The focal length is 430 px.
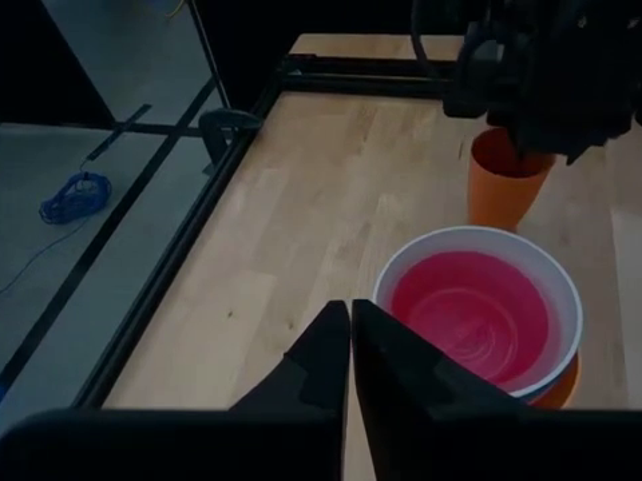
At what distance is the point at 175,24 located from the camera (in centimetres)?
294.3

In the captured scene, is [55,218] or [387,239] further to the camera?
[55,218]

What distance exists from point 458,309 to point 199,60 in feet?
8.627

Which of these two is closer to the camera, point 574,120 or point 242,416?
point 242,416

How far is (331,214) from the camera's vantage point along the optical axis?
56.3 cm

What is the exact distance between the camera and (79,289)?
1.594 m

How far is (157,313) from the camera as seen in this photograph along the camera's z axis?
0.503m

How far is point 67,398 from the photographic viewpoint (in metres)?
1.315

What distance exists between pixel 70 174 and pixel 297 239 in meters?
1.939

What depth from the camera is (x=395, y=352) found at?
7.4 cm

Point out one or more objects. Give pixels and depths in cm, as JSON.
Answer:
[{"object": "pink bowl", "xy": [474, 314], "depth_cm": 40.3}]

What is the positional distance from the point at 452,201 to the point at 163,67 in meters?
2.543

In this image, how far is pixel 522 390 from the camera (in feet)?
0.986

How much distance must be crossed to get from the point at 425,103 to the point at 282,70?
25.5 cm

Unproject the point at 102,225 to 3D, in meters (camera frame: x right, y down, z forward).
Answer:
(-0.927, -0.065, 1.797)

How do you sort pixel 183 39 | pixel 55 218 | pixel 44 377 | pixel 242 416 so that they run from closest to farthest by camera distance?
pixel 242 416
pixel 44 377
pixel 55 218
pixel 183 39

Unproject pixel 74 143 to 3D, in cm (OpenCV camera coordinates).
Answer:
(-128.6, -50.5, 220.3)

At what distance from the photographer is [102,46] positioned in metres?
2.879
